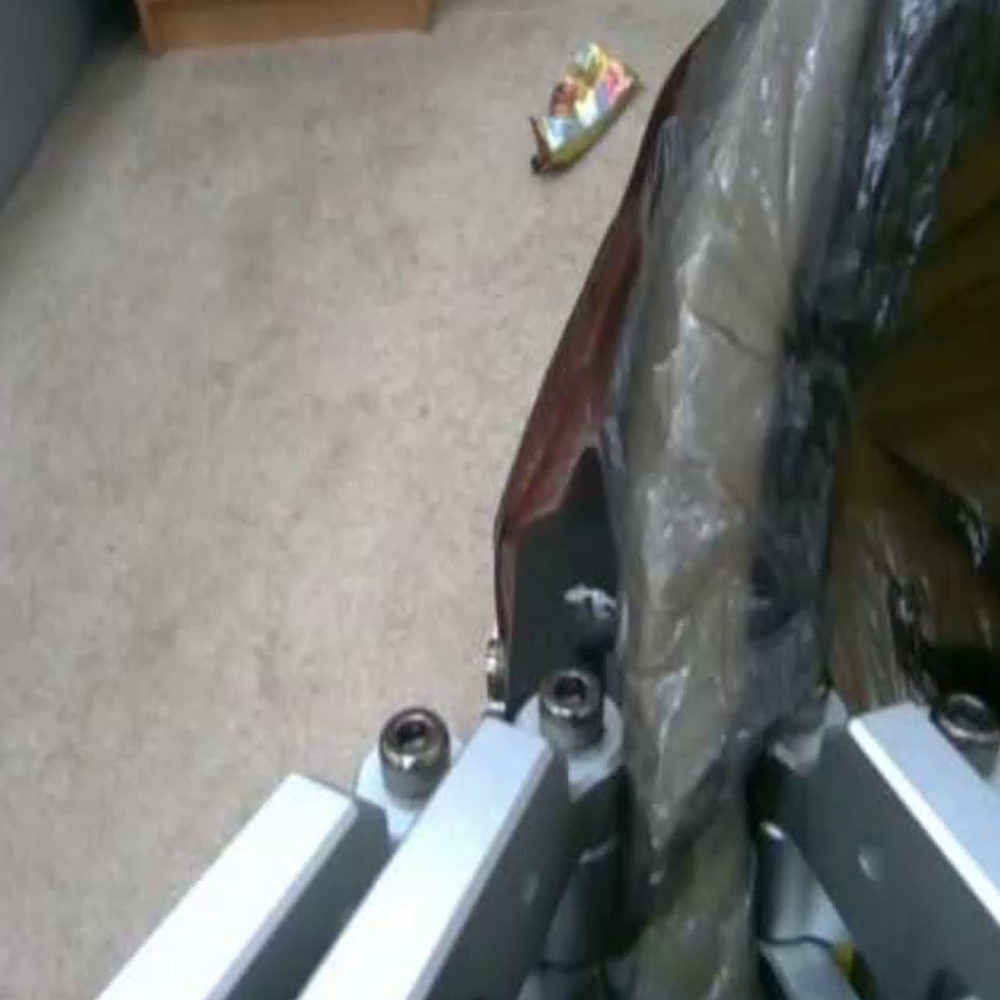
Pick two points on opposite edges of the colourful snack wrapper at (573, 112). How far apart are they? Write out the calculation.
Actual size ≈ 6.7 cm
Opposite edges: (551, 97), (602, 133)
Size in pixels = sqrt((602 - 551)^2 + (133 - 97)^2) = 62 px
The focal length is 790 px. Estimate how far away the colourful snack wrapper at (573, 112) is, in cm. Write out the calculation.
Distance from the camera = focal length * actual size / size in pixels = 790 * 6.7 / 62 = 85.4 cm
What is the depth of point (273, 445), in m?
0.63
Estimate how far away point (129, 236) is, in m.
0.82
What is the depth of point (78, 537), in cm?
58.9
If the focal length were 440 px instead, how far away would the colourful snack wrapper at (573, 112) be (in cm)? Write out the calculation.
Distance from the camera = focal length * actual size / size in pixels = 440 * 6.7 / 62 = 47.5 cm
